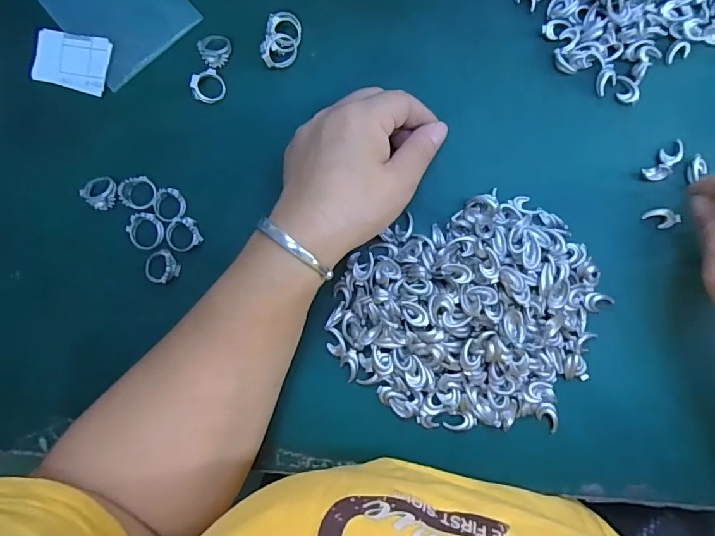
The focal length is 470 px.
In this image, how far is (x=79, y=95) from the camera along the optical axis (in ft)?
1.038

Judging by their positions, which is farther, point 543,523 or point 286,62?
point 286,62

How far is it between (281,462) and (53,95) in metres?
0.288

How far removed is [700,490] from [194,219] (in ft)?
1.177

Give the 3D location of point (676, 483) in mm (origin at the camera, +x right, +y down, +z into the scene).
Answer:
(195, 131, 286)

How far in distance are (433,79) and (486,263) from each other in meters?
0.130

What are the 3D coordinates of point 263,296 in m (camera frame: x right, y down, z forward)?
(-0.048, 0.014, 0.244)

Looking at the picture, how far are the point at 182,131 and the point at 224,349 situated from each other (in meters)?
0.157

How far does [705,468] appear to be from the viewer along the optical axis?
0.286 m

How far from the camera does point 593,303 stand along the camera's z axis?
0.288m

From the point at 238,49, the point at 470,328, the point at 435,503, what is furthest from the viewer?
the point at 238,49

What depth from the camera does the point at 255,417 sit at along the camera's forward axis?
0.269m

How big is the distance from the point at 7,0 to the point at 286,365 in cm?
31.3

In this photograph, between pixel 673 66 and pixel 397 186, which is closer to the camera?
pixel 397 186

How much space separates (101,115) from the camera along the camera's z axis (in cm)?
31.9

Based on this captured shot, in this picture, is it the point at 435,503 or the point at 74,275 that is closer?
the point at 435,503

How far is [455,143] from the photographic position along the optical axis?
0.995ft

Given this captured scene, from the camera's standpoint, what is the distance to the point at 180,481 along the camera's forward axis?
0.242m

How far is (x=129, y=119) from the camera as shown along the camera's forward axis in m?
0.320

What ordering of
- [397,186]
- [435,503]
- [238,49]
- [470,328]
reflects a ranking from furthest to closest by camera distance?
[238,49] → [470,328] → [397,186] → [435,503]

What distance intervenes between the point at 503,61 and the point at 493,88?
0.063ft

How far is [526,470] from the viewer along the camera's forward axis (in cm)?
29.2

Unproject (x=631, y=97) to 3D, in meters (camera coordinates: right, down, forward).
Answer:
(0.178, -0.111, 0.290)
